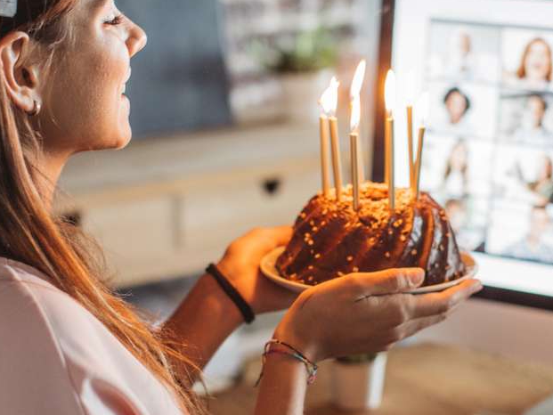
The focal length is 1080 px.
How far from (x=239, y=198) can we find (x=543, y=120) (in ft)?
5.05

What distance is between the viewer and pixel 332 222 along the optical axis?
108 cm

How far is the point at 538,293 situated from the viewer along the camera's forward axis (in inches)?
51.8

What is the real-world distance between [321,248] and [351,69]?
2.17m

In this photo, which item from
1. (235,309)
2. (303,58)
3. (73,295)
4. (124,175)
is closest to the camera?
(73,295)

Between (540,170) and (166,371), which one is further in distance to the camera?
(540,170)

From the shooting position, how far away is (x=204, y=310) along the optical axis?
49.1 inches

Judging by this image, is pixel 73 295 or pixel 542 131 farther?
pixel 542 131

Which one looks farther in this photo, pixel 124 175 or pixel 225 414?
pixel 124 175

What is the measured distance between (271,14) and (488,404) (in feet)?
7.07

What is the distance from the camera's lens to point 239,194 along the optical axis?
275cm

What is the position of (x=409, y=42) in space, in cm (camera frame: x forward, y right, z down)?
(135, 17, -21)

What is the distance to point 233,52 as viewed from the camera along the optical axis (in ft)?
10.9

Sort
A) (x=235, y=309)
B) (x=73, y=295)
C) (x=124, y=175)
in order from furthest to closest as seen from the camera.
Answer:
(x=124, y=175), (x=235, y=309), (x=73, y=295)

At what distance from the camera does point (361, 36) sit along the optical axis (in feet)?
11.9

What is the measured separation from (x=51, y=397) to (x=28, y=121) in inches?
10.2

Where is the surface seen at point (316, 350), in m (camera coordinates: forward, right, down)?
(1.00, 0.04, 0.13)

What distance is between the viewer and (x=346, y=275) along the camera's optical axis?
101 centimetres

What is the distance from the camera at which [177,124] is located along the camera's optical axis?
314 cm

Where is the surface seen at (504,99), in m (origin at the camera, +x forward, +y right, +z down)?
(1.29, 0.28, -0.13)

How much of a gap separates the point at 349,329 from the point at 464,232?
1.34ft

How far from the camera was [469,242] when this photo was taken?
1.35 m

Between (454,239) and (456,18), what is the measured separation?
0.36 metres
